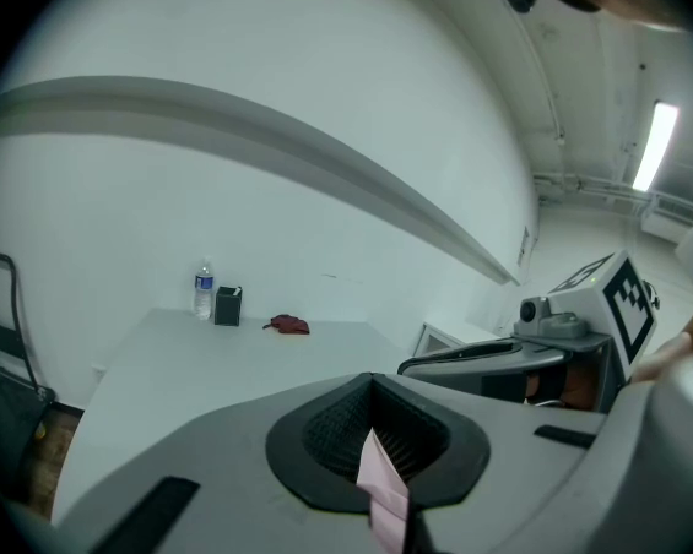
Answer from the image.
Find the distance between the surface at <340, 139> and the surface at <445, 243>. Give it in inches.

approx. 38.0 inches

how far apart the surface at <367, 378> and the surface at <374, 457>
Give it in inches.

approx. 12.0 inches

Which one is closer to the lens, the surface at <415, 265> or the surface at <367, 378>, in this image?

the surface at <367, 378>

please estimate depth for the surface at <247, 371>
Give it in inches.

approx. 16.4 inches

Give the depth of the surface at <374, 457> relative to the camera. Give it in inches.

approx. 9.6 inches

For my depth test, please say which of the surface at <340, 139> and the surface at <445, 243> is the farther object.

the surface at <445, 243>

Estimate the distance that separates the surface at <415, 265> and the surface at <298, 401>. Give it in inches.

approx. 42.8 inches

i need the depth for the surface at <298, 401>
Give it in inches.

approx. 2.8 inches

